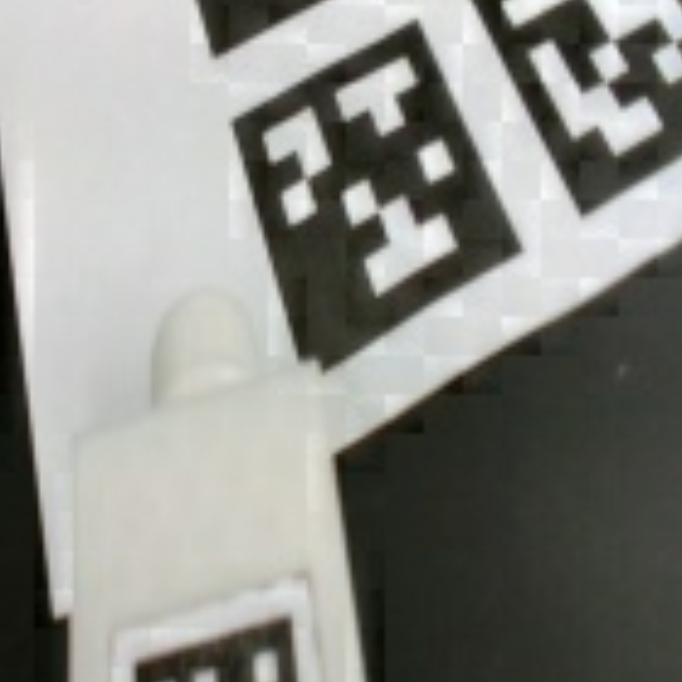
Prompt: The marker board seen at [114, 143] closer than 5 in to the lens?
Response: no

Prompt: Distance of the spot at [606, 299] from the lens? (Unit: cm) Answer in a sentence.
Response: The range from the camera to the spot at [606, 299] is 16 cm.

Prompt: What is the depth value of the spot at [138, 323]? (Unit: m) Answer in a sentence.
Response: The depth of the spot at [138, 323] is 0.16 m.

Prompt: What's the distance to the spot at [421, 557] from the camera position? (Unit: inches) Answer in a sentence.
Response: The camera sees the spot at [421, 557] at a depth of 5 in.

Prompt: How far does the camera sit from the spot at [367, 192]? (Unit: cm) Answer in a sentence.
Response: The z-distance from the camera to the spot at [367, 192] is 17 cm.

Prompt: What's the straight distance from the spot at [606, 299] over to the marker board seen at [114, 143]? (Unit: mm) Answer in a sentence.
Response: Going straight from the spot at [606, 299] to the marker board seen at [114, 143] covers 109 mm.

